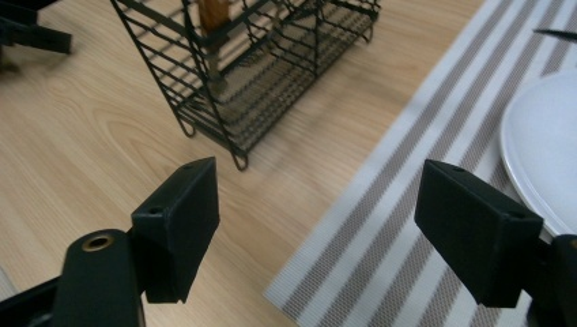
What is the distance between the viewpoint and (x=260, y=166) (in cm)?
24.1

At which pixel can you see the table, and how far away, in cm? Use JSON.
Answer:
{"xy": [83, 136], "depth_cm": 27.6}

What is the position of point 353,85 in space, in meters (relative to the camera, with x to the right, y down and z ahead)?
(0.063, -0.075, 0.285)

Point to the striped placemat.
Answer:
(410, 225)

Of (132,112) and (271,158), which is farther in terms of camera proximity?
(132,112)

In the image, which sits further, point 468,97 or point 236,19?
point 468,97

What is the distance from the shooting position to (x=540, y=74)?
27.3 cm

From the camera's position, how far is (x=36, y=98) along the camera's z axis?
0.312m

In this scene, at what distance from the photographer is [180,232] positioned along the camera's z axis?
0.236 feet

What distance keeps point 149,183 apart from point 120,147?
53 mm

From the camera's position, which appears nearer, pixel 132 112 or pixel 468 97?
pixel 468 97

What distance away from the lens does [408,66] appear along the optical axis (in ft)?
0.964

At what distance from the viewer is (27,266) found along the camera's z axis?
21.0 cm

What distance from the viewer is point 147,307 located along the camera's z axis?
188mm

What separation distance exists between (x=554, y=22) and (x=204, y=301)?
16.93 inches

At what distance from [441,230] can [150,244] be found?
81 millimetres

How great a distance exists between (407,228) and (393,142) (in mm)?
74

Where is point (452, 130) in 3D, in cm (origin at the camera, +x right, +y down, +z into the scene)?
(13.7, -2.8, 24.6)

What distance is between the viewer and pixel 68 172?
0.835 ft
